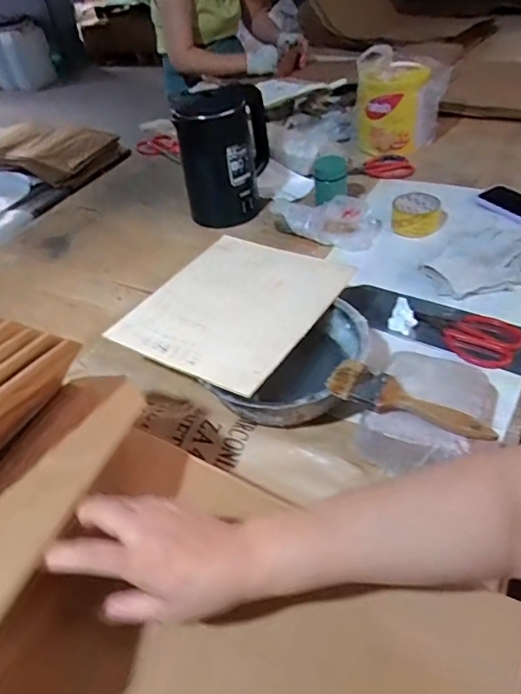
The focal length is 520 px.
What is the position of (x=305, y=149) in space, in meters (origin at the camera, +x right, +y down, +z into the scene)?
(0.104, -0.459, 1.199)

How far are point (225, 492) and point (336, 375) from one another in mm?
178

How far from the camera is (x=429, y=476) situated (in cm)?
37.2

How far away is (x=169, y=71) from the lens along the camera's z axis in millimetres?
2004

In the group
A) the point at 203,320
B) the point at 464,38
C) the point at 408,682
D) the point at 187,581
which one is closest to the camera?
the point at 187,581

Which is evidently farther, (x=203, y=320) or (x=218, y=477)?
(x=203, y=320)

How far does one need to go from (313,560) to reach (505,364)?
0.437 m

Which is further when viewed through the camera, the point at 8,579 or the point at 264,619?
the point at 264,619

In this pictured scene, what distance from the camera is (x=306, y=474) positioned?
0.584 m

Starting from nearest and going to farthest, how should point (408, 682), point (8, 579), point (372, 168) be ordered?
point (8, 579)
point (408, 682)
point (372, 168)

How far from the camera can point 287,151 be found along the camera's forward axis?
1.170 meters

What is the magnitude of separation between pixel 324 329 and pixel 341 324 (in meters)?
0.026

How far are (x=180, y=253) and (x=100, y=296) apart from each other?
0.180 meters

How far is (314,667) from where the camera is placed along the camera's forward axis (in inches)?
15.97

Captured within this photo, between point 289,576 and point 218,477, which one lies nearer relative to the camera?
point 289,576

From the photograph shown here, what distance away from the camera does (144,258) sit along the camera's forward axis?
102.1cm

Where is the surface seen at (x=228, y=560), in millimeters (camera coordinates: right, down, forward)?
(-23, 149, 360)

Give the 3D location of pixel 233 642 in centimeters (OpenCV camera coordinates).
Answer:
(-2.1, 23.5, 41.0)

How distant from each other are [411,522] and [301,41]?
2.180 meters

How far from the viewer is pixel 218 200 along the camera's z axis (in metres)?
1.070

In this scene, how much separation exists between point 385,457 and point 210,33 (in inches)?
75.16

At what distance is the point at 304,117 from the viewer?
4.723ft

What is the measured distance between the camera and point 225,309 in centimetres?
70.3
